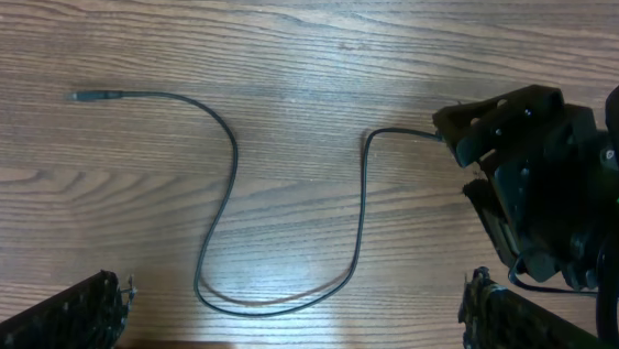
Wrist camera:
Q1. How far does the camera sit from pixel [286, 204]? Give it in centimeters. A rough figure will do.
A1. 36 centimeters

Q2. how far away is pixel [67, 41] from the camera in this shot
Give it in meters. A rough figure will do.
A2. 0.31 meters

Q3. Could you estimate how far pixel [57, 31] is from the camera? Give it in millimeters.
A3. 312 millimeters

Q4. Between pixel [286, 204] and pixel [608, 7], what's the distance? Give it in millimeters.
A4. 369 millimeters

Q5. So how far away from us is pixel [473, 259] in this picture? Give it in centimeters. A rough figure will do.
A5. 39 centimeters

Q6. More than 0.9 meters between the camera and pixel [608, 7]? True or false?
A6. false

